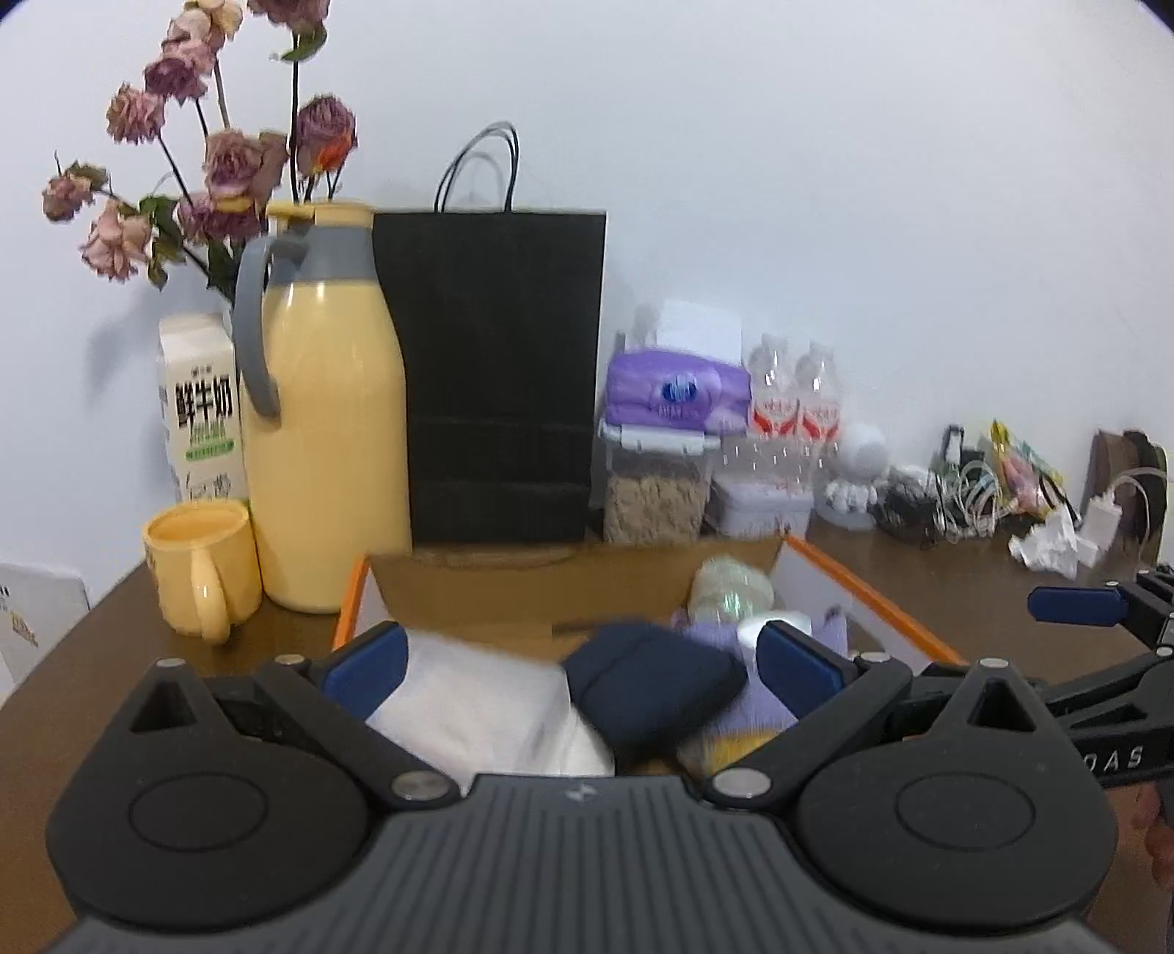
toward the purple tissue pack, the camera-relative depth direction for the grey handle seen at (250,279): farther
In distance from the camera, the yellow mug compared with the purple tissue pack is closer.
For the grey handle to be centred across the width of the image, it must move to the right.
